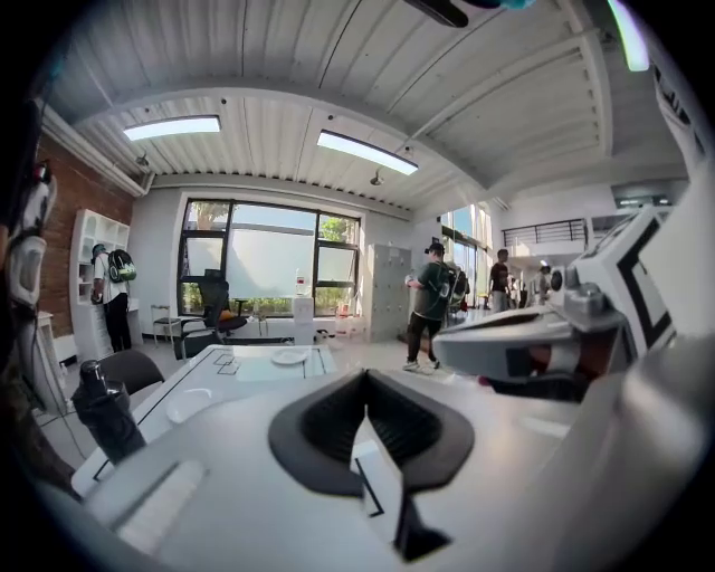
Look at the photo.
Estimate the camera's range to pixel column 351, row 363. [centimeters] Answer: 227.8 cm
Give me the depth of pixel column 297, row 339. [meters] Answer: 2.571 m
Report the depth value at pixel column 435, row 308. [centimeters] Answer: 181.9 cm
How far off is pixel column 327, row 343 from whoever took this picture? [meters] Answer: 2.763 m
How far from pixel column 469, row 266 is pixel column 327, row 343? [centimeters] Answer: 509.1 cm
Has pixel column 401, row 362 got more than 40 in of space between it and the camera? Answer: yes
